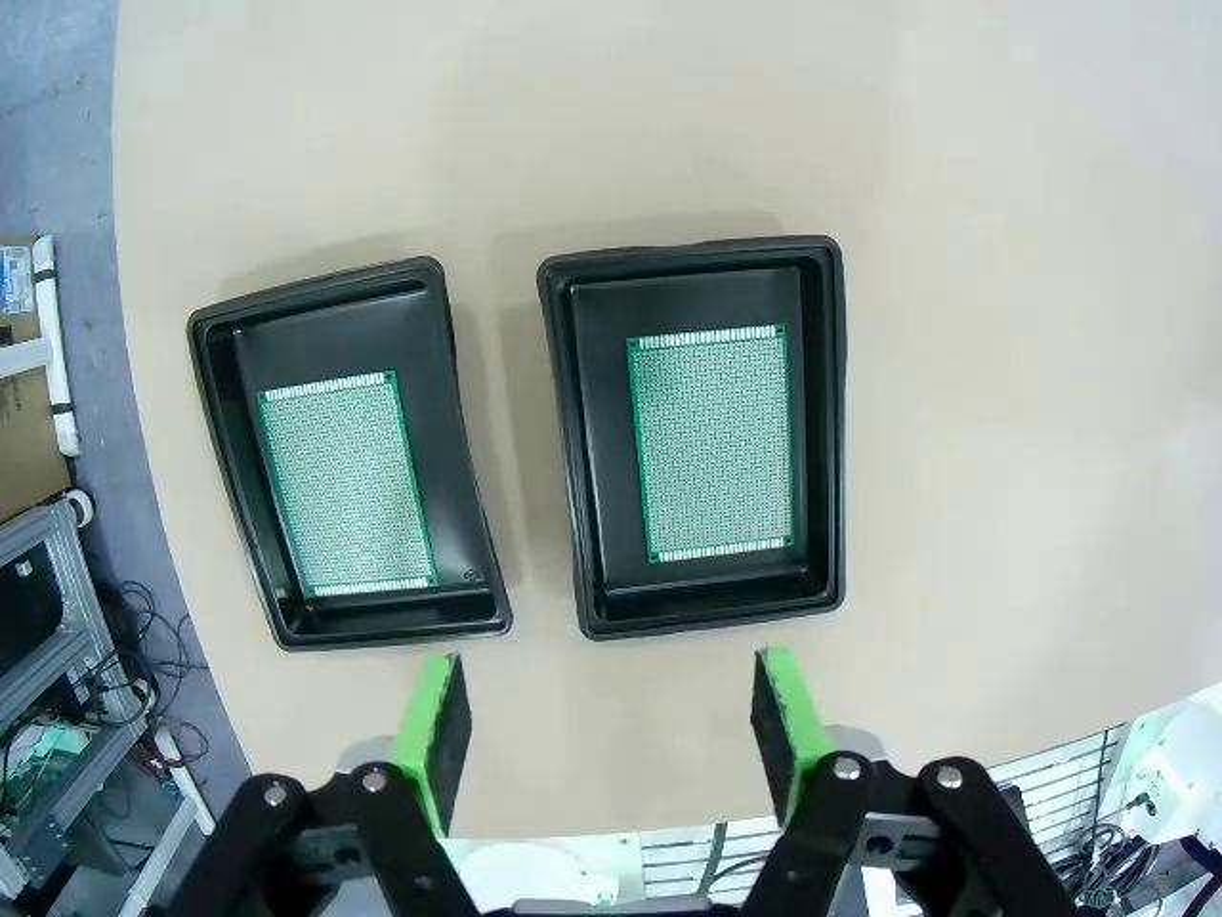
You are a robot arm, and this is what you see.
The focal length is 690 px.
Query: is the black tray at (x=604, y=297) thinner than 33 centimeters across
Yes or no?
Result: Yes
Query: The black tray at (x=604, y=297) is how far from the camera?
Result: About 32.3 centimeters
